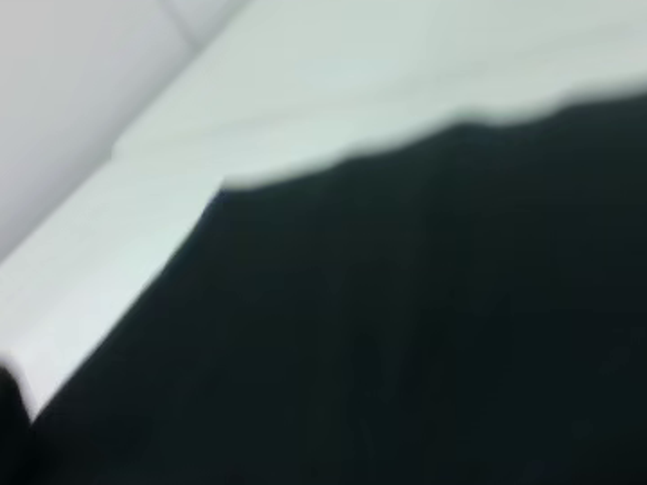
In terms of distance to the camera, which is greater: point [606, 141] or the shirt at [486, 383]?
Point [606, 141]
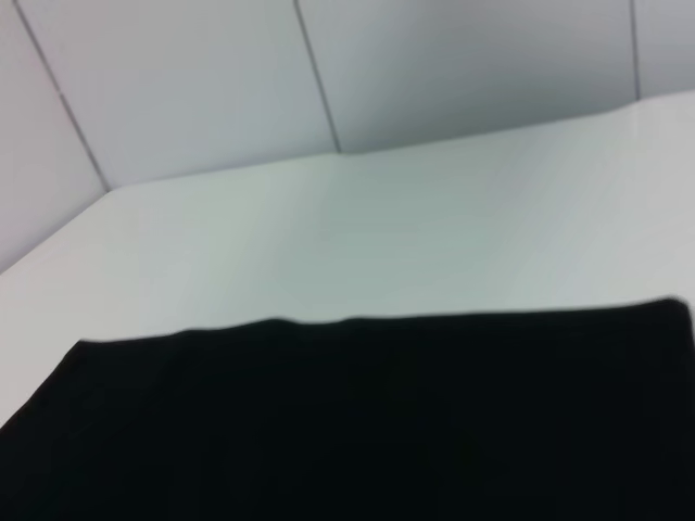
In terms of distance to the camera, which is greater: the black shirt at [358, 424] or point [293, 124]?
Point [293, 124]
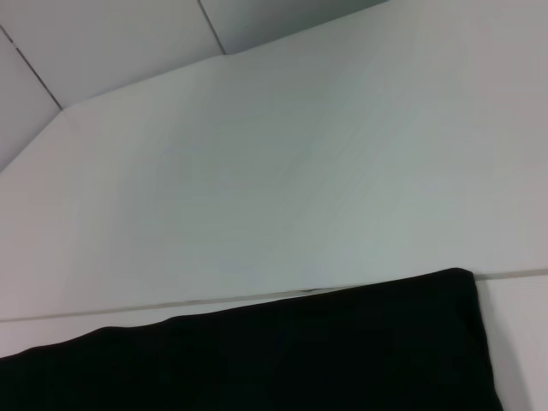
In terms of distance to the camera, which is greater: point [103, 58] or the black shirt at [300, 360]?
Point [103, 58]
